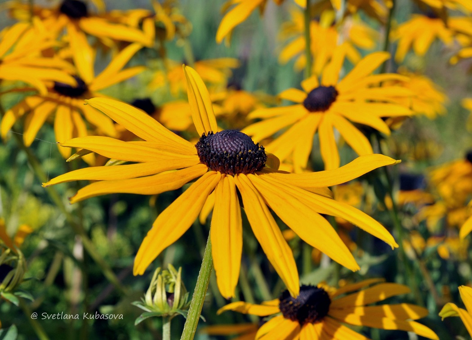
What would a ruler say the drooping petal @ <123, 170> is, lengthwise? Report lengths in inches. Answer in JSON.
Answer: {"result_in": 1.4}
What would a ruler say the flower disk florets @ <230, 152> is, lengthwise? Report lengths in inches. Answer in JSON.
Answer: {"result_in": 0.7}
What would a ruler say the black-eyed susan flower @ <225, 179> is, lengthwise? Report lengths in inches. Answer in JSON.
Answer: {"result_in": 3.1}
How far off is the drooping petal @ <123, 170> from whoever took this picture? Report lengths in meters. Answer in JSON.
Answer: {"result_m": 0.177}
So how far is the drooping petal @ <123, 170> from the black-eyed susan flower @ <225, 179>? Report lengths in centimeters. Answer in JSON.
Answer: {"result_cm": 2.6}
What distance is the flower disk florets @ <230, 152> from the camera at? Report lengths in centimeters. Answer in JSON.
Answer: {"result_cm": 19.1}
